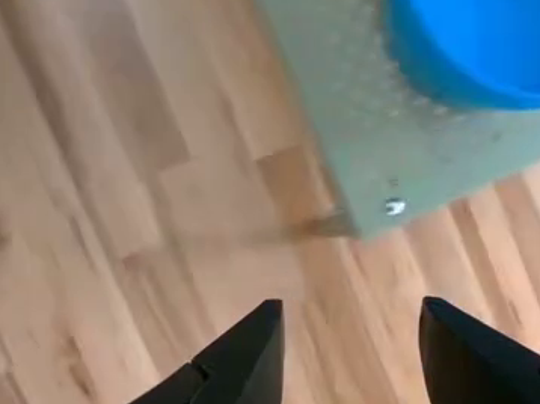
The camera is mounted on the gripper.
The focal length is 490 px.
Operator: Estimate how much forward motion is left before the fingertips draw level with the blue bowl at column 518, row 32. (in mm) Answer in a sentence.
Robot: Moving straight along its axis, the tool tip reaches the level of the blue bowl at column 518, row 32 after 180 mm.
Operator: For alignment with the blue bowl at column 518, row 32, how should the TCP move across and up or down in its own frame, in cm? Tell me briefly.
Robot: Move the gripper 9.9 cm right and 6.5 cm up.
